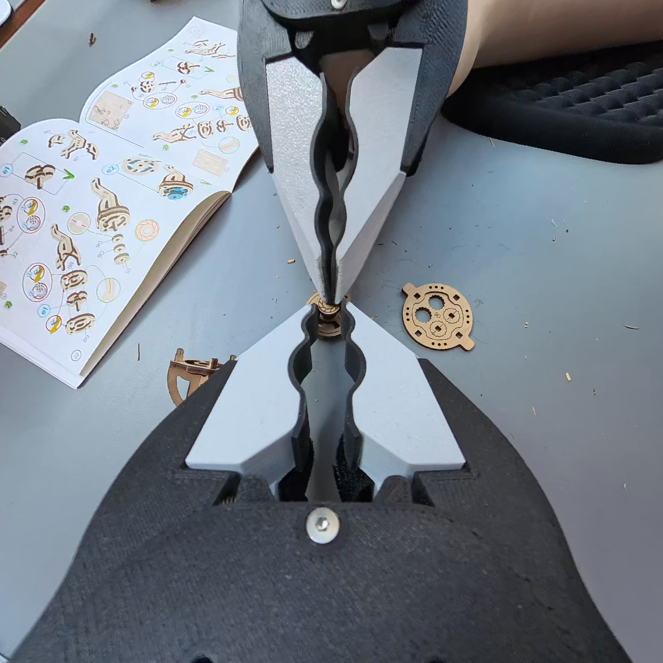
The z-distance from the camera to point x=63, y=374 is 157 millimetres.
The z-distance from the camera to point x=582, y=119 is 191 millimetres.
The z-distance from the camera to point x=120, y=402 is 154 millimetres.
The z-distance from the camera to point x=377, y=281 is 176 millimetres.
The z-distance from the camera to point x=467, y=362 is 161 millimetres.
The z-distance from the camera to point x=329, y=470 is 144 millimetres.
